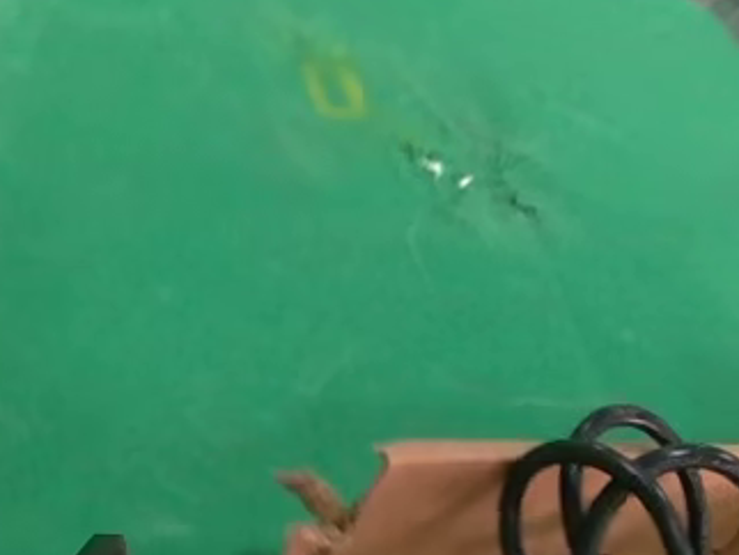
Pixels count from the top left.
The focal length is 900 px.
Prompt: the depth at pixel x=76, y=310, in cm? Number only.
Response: 28.9

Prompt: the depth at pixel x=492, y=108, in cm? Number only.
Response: 49.3

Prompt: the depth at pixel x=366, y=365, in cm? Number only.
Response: 33.1

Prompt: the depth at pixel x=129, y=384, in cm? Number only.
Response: 28.2

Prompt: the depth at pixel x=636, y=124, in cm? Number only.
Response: 56.5

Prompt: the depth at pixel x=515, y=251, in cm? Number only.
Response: 41.8

